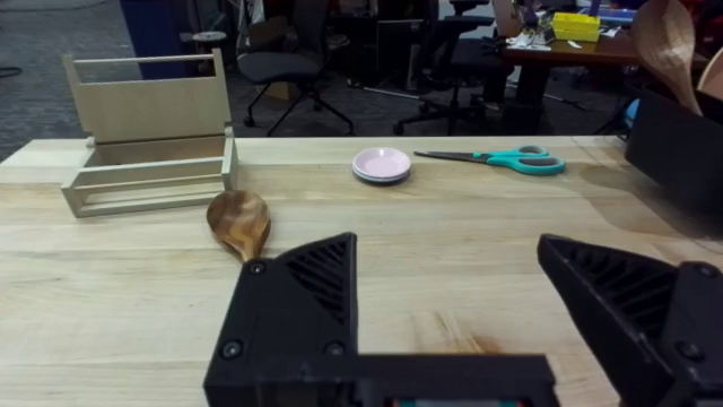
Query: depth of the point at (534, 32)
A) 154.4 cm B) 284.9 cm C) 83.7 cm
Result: A) 154.4 cm
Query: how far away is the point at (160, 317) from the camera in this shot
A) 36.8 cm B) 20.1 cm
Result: A) 36.8 cm
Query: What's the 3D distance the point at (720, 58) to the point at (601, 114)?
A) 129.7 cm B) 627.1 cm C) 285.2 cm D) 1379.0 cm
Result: C) 285.2 cm
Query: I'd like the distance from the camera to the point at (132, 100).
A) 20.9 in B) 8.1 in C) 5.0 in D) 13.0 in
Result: A) 20.9 in
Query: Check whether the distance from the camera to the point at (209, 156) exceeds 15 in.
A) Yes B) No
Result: A) Yes
